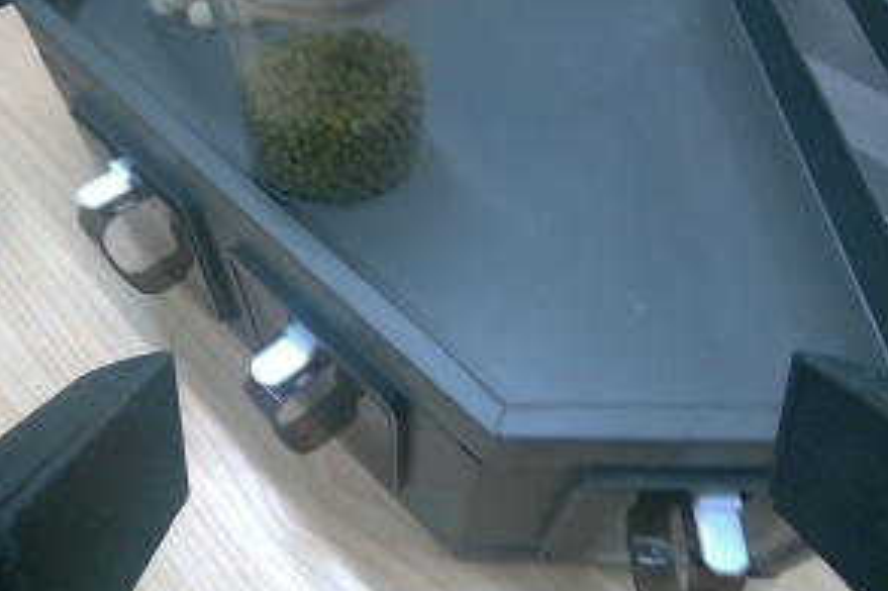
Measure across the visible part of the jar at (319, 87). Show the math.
Actual size ≈ 5.5 cm
Edge pixels: (240, 87), (422, 87)
Apparent size = 422 − 240 = 182 px
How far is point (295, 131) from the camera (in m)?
0.202
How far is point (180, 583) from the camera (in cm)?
26.8
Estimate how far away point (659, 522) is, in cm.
21.6
